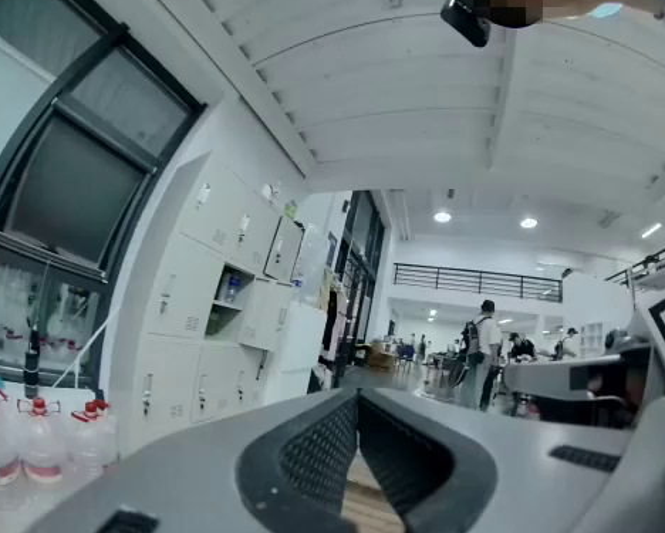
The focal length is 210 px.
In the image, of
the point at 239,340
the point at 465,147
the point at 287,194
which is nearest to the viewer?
the point at 239,340

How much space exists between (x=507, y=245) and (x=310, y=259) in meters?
6.465

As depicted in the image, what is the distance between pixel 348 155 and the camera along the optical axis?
2193mm

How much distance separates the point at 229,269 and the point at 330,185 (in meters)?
1.515

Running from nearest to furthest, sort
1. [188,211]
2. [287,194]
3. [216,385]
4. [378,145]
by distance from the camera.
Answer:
[188,211] → [216,385] → [378,145] → [287,194]

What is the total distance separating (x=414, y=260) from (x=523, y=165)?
464.7 centimetres

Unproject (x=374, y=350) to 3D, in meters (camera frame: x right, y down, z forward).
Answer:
(1.061, 2.151, 5.161)

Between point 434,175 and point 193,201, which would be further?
point 434,175

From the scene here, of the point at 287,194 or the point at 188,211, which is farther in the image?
the point at 287,194

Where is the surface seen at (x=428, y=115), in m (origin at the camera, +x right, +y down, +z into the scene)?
(0.757, -1.257, 1.487)

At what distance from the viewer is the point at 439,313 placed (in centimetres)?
533.0

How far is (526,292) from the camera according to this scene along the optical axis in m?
4.771

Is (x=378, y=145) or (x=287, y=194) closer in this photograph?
(x=378, y=145)

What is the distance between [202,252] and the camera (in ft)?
3.144

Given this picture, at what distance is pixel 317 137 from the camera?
202.9 cm

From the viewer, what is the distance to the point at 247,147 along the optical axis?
64.39 inches

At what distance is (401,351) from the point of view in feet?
17.082

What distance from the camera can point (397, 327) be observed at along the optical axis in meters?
5.615

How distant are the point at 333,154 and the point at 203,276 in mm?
1878

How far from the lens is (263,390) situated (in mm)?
1358

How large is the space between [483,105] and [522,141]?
1.526 feet

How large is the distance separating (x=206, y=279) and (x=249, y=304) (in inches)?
13.18

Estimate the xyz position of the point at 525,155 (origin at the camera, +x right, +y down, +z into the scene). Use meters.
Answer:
(1.669, -1.034, 1.387)
